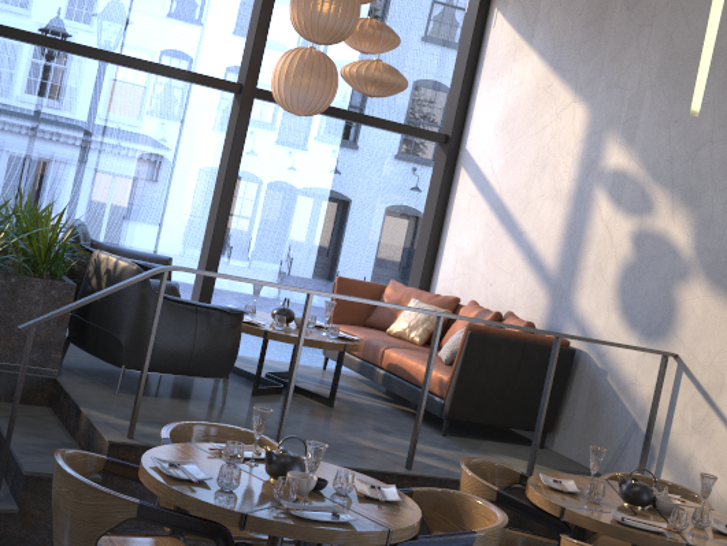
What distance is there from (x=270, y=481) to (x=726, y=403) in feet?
10.2

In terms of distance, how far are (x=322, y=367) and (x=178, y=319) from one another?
2898 mm

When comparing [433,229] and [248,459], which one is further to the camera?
[433,229]

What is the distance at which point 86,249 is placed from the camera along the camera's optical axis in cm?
801

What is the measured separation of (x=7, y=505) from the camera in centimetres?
565

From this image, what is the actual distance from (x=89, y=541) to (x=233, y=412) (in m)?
2.86

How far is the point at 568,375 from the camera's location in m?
7.99

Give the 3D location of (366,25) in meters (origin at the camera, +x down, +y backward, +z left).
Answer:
(-1.71, -8.29, -0.02)

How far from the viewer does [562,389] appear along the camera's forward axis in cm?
798

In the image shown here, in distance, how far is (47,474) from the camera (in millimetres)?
5657

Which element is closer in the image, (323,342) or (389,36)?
(323,342)

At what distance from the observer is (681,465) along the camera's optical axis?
6.98 meters

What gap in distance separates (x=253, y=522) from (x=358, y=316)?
5397 millimetres

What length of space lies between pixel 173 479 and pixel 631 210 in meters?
4.25

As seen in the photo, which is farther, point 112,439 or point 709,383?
point 709,383

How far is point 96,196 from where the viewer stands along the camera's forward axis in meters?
8.97

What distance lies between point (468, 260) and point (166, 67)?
2750 mm

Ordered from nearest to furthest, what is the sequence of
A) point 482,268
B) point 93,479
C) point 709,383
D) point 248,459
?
point 248,459
point 93,479
point 709,383
point 482,268

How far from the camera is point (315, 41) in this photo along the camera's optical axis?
7834 mm

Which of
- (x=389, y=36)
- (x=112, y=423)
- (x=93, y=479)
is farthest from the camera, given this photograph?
(x=389, y=36)

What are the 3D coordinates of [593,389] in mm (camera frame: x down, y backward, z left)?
(741, -7820, -1472)

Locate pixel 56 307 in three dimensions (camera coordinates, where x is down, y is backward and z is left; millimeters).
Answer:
(192, -6949, 1747)

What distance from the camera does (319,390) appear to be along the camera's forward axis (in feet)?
27.9
